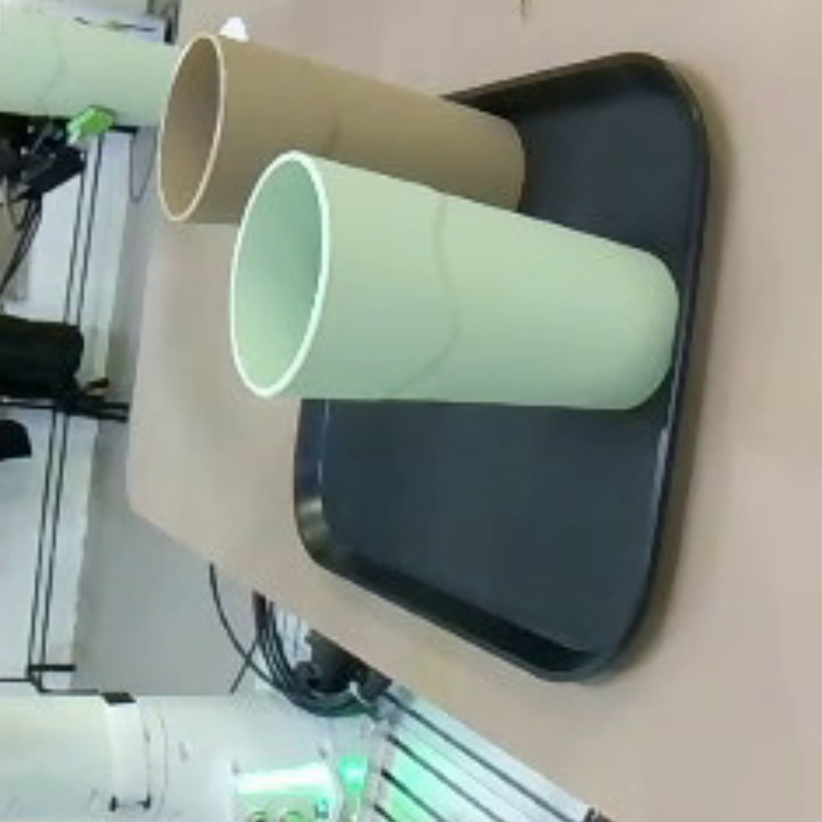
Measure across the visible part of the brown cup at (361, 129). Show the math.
Physical span ≈ 16.6 cm
Edge pixels: (162, 129), (512, 129)
Span in the image = 512 - 162 = 350 px
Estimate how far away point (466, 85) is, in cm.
63.1
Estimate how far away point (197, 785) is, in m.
0.993
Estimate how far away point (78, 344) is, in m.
4.116
